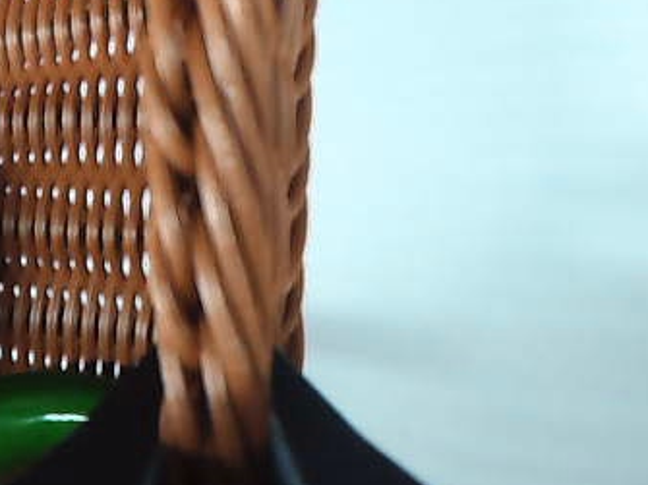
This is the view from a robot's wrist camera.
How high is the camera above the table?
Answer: It's 0.289 m up.
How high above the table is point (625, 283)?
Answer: It's 0.000 m up.
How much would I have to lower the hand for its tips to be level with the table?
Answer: The drop is 0.182 m.
